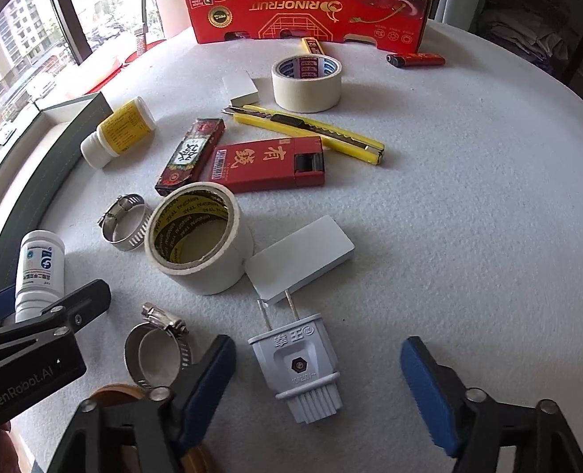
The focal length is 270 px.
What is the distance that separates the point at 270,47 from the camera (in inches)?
10.31

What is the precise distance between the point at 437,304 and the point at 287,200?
0.318 ft

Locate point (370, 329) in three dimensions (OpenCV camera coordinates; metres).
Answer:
(0.036, 0.042, 0.115)

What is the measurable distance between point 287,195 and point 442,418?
131mm

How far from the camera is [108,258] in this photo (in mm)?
146

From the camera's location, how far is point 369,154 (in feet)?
0.510

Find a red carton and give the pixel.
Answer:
[311,10]

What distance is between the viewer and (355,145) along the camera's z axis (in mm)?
159

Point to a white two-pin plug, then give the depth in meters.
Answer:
(298, 364), 0.100 meters

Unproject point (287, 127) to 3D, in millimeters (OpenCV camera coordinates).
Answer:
(-4, -73, 173)

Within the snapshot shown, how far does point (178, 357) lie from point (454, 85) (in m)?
0.323

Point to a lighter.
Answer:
(415, 60)

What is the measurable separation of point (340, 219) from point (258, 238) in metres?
0.044

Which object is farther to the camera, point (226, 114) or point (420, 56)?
point (420, 56)

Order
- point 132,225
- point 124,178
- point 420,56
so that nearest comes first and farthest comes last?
point 132,225 → point 124,178 → point 420,56

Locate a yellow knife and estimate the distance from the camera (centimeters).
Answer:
[311,132], 16.8 centimeters

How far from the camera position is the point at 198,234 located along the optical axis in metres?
0.146

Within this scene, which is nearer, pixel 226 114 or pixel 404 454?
pixel 404 454

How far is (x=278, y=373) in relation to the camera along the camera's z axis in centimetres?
9.8

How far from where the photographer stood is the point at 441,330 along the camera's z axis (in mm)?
111

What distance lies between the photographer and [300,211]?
5.82 inches

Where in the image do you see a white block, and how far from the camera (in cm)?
(300, 262), 12.6 cm
